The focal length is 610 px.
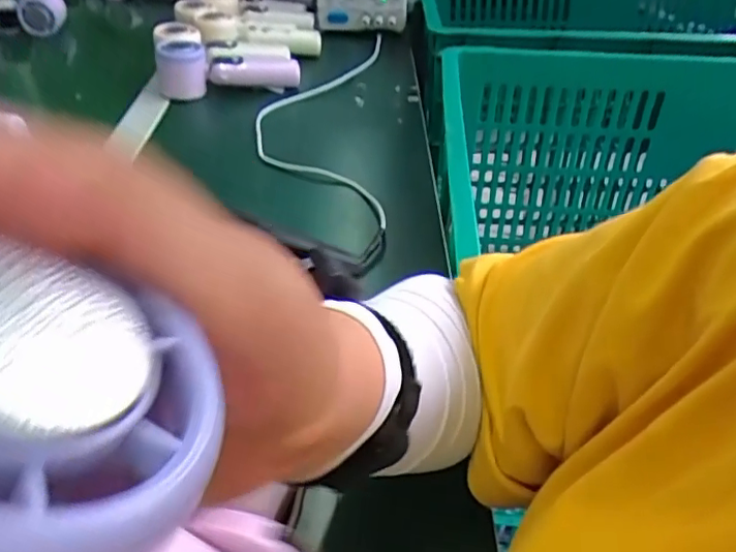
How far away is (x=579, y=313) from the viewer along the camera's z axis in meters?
0.23

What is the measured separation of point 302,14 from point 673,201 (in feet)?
2.97

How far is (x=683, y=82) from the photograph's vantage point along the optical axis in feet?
2.37

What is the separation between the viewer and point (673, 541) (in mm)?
174

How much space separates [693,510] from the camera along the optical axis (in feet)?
0.57

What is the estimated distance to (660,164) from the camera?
2.596 ft

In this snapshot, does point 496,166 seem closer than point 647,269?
No

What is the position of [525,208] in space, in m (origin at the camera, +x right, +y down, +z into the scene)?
(0.224, -0.096, 0.865)

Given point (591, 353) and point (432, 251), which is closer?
point (591, 353)

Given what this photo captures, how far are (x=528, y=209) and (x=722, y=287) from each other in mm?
696

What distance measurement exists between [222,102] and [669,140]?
565mm

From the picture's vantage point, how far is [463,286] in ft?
0.98

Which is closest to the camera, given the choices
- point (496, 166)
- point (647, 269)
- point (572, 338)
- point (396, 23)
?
point (647, 269)

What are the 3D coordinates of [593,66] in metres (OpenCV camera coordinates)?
(0.275, -0.255, 0.740)

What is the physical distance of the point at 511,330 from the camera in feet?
0.82

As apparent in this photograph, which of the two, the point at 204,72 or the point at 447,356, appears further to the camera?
the point at 204,72

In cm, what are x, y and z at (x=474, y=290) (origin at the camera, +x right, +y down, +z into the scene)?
(5.1, 0.7, 29.1)

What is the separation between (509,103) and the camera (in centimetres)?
76.9

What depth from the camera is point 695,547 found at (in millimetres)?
169

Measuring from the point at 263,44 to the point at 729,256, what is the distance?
29.70 inches

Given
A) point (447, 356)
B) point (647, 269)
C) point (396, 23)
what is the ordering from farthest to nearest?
point (396, 23), point (447, 356), point (647, 269)

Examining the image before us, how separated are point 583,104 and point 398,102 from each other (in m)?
0.23

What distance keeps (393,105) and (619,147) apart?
0.945ft
